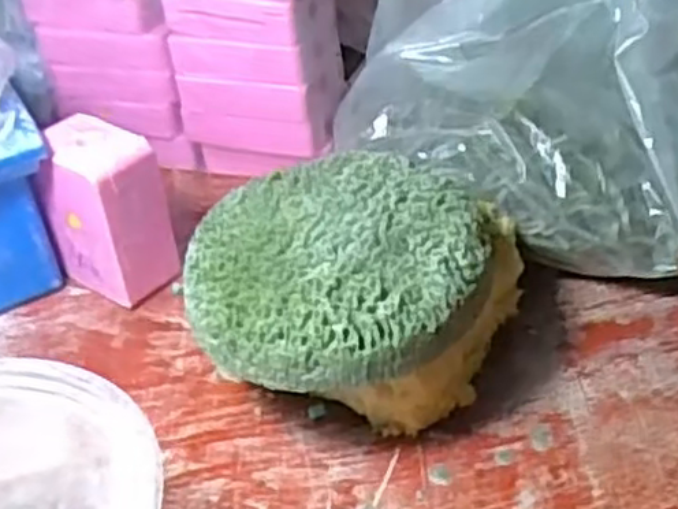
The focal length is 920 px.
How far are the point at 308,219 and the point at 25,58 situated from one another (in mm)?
216

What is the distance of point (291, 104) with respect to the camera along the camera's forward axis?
42.9cm

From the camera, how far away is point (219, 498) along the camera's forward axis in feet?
1.026

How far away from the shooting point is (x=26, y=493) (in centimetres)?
30.7

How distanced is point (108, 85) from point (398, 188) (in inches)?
7.67

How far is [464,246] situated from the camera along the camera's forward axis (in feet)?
1.014

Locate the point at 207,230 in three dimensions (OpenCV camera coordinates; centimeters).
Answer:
(-4.7, -0.9, 33.3)

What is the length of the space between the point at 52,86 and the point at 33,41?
2.4 cm

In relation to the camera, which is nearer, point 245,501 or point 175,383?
point 245,501

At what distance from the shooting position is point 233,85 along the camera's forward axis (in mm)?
437

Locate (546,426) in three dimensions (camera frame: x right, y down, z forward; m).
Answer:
(0.073, 0.061, 0.323)

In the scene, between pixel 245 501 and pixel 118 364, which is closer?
pixel 245 501

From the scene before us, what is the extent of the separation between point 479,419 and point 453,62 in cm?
16.1

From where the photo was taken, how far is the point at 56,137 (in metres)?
0.377

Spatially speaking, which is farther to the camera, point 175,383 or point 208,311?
point 175,383

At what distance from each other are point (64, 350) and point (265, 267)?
0.381 ft

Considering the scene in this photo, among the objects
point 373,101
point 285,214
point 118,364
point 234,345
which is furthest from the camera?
point 373,101

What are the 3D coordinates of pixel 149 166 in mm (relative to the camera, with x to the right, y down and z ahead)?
(-76, -35, 374)

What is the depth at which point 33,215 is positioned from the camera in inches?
15.22

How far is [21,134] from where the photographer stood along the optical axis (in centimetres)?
36.6

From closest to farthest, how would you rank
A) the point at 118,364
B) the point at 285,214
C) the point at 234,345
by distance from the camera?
the point at 234,345, the point at 285,214, the point at 118,364

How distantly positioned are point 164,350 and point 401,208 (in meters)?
0.119

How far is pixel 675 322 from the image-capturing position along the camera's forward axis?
14.12 inches
